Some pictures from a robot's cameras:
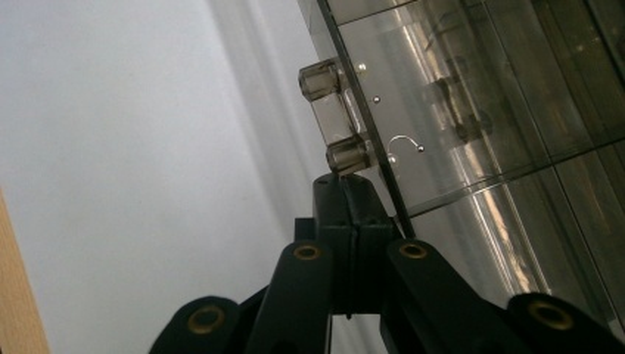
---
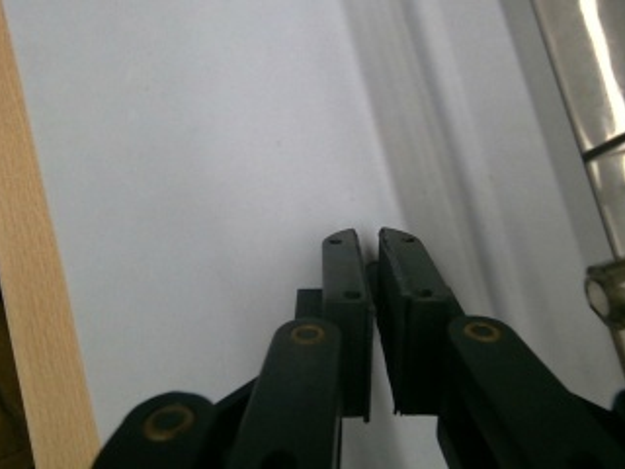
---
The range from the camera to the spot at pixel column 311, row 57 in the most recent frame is twelve centimetres.
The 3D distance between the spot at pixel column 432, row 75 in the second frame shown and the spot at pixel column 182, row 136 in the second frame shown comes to seven centimetres.
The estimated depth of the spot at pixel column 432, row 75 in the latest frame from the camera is eleven centimetres.
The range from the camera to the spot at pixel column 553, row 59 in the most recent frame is eleven centimetres.
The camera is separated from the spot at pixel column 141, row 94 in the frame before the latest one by fourteen centimetres.
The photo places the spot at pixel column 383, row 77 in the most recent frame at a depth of eleven centimetres.
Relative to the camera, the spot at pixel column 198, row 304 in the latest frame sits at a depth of eleven centimetres.
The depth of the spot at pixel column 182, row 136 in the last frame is twelve centimetres.
